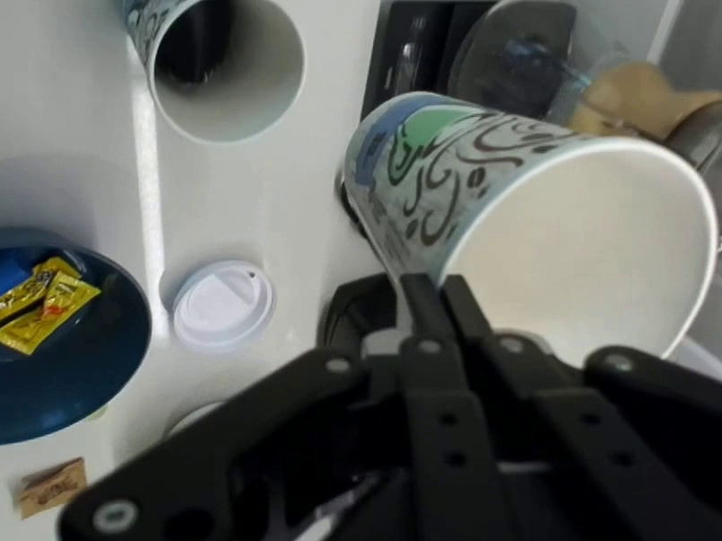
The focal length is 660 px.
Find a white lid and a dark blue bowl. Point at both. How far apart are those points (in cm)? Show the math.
White lid: at (223, 304), depth ≈ 59.2 cm
Dark blue bowl: at (0, 404), depth ≈ 47.7 cm
Gap across the image ≈ 15.6 cm
Depth gap = 59.2 − 47.7 = 11.5 cm
Total distance = √(gap across the image² + depth gap²) = √(15.6² + 11.5²) = 19.4 cm
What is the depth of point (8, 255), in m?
0.440
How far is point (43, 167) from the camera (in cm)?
45.0
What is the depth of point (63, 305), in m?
0.493
